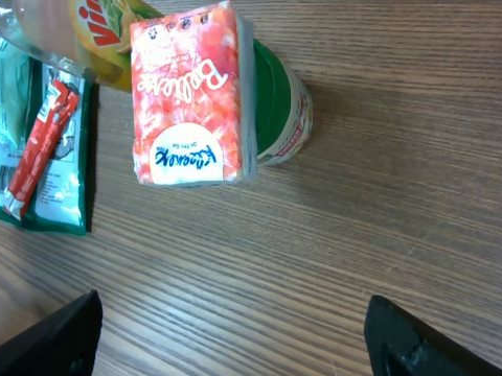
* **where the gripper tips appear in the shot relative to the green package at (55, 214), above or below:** Below.
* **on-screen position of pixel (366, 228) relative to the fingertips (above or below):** Above.
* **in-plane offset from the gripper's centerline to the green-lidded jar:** Right by 1.0 inches, up by 1.3 inches.
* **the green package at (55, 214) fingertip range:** 11.5 inches.
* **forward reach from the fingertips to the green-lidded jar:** 3.8 inches.
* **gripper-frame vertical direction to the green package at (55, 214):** Down.
